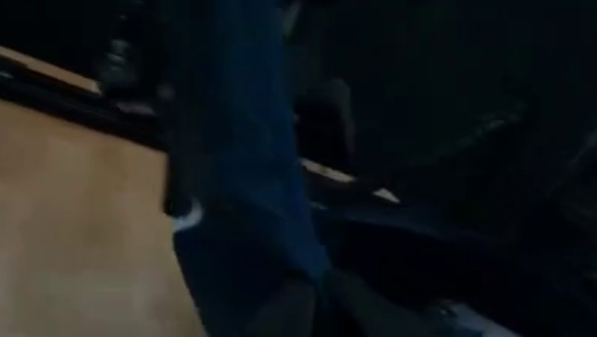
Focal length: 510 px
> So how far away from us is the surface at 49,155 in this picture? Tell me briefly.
Relative to the camera, the surface at 49,155 sits at a depth of 50 centimeters.
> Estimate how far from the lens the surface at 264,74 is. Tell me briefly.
The z-distance from the camera to the surface at 264,74 is 11 centimeters.
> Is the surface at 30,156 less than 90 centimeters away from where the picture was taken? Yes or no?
Yes.
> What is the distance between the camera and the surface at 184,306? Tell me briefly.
The z-distance from the camera to the surface at 184,306 is 39 centimeters.
